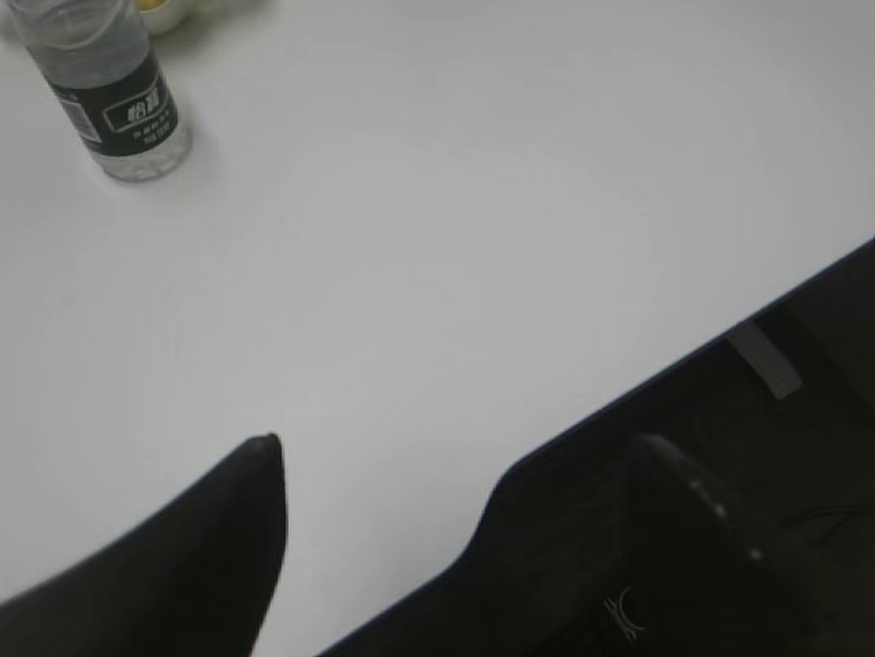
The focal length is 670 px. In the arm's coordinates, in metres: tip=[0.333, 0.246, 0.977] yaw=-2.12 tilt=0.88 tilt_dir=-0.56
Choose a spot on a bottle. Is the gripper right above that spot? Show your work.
Bottle: at (89, 47)
Going straight down, the gripper lands at: (433, 612)
Error right in the image ≈ -0.180 m
Error up in the image ≈ 0.251 m
Image right, in the arm's axes = (cos(yaw), sin(yaw)) = (cos(-2.12), sin(-2.12)) = (-0.522, -0.853)
Image up, in the arm's axes = (-sin(yaw), cos(yaw)) = (0.853, -0.522)
Move = error right * image right + error up * image up = -0.180 * (-0.522, -0.853) + 0.251 * (0.853, -0.522) = (0.308, 0.023) m
New position = tip + move = (0.333, 0.246) + (0.308, 0.023) = (0.641, 0.269) m
Distance to move = sqrt(0.308^2 + 0.023^2) = 0.309 m
Lined up (within 0.02 m)? 0.309 >= 0.02, so no
